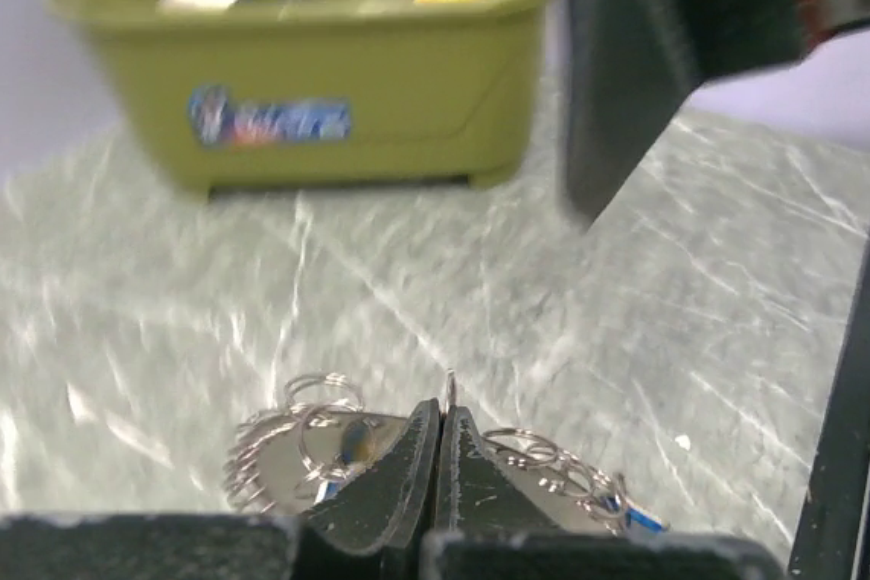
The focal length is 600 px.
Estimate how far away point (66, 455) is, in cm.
35.9
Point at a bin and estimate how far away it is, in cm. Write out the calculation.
Pixel: (342, 78)
Edges: (113, 86), (537, 86)
Size in pixels = 537 - 113 = 424 px
Real size ≈ 32.5 cm
Depth = focal length * real size / size in pixels = 600 * 32.5 / 424 = 46.0 cm
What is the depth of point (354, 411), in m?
0.375
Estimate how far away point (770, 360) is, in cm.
40.9
